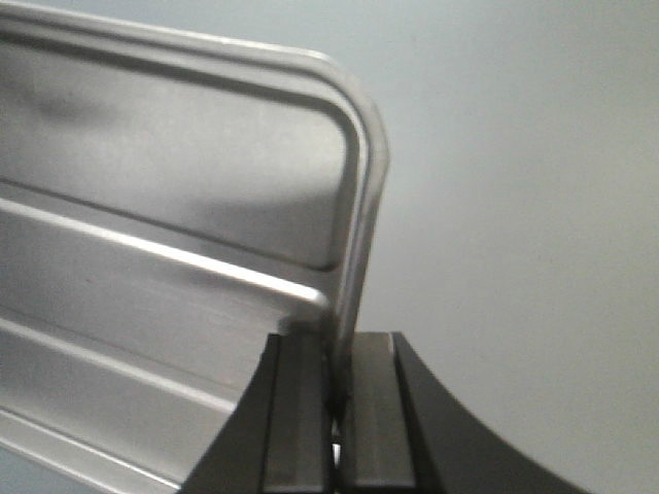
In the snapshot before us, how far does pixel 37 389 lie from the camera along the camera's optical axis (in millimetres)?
163

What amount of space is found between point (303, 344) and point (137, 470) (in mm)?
89

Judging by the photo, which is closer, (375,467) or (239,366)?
(375,467)

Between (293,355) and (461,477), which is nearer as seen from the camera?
(461,477)

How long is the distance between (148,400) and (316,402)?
8.2 cm

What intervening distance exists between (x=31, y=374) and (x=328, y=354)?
0.354 ft

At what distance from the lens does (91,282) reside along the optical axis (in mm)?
146

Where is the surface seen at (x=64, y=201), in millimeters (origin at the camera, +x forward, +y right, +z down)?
(143, -74, -8)

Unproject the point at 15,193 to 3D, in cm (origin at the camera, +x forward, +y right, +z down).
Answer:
(14.9, -9.1, -1.0)

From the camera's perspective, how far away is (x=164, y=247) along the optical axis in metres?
0.136

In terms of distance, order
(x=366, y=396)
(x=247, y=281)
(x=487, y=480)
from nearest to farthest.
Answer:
(x=487, y=480), (x=366, y=396), (x=247, y=281)

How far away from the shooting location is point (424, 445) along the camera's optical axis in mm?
74

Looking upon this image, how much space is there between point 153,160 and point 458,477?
0.102 m

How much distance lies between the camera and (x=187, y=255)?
0.134 meters

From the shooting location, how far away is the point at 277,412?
0.286ft

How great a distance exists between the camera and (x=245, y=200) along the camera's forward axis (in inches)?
4.91

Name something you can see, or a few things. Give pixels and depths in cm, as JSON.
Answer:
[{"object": "tray", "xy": [153, 206], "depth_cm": 13.4}]

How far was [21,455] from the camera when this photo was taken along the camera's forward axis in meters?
0.166
